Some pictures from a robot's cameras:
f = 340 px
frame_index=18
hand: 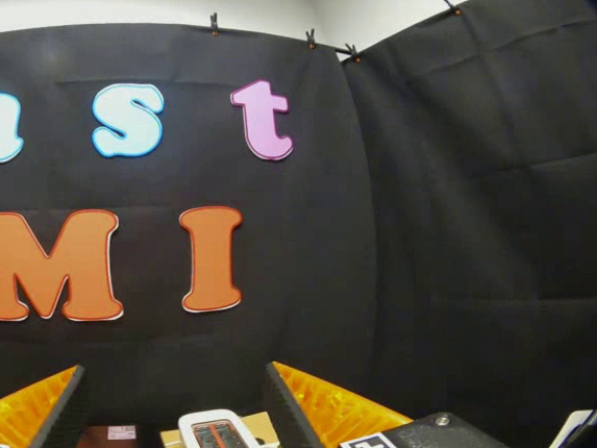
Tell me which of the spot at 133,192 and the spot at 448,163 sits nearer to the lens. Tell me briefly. Going with the spot at 133,192.
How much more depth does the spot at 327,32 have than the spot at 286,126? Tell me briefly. The spot at 327,32 sits 866 millimeters further back.
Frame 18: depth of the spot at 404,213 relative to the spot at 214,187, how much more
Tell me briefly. 201 millimeters more distance.
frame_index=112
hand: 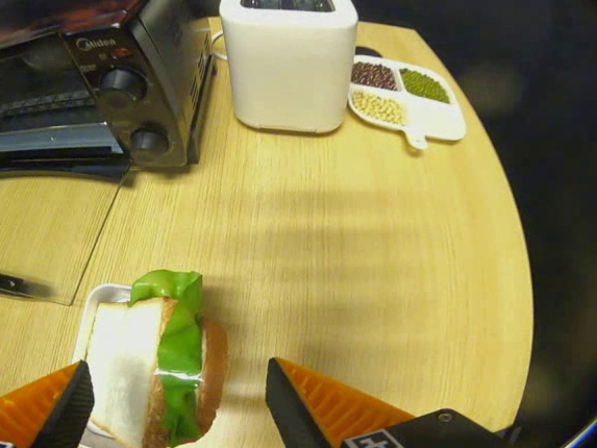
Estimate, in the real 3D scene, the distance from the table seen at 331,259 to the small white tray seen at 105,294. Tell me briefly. Around 195 millimeters, point to point.
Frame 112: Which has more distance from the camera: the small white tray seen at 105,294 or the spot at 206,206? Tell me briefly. The spot at 206,206, it's more distant.
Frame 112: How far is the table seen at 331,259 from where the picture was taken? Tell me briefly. Somewhere near 307 millimeters.
